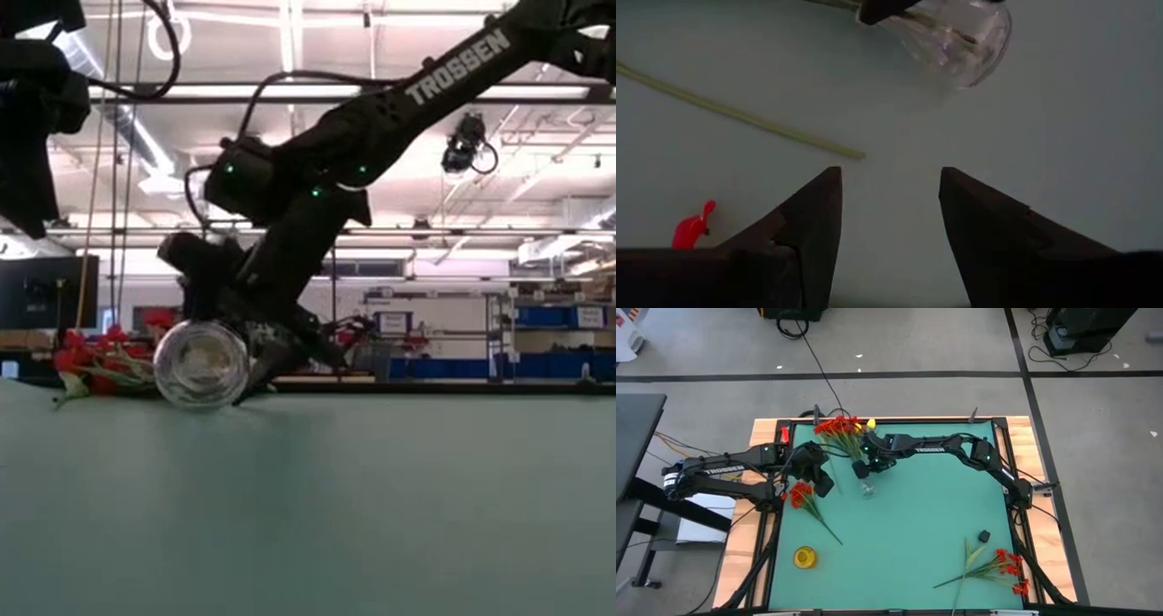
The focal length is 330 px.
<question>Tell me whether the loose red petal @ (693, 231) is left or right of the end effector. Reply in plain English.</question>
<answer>For alignment with the loose red petal @ (693, 231), the direction of travel is left.</answer>
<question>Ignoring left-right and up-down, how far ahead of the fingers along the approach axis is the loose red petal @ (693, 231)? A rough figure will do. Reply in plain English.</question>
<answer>Looking down the gripper's axis, the fingertips are behind the loose red petal @ (693, 231) by 7 centimeters.</answer>
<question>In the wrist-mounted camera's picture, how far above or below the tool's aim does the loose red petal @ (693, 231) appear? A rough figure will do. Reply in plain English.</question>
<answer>The tool-frame vertical offset from the gripper line to the loose red petal @ (693, 231) comes out to 7 centimeters down.</answer>
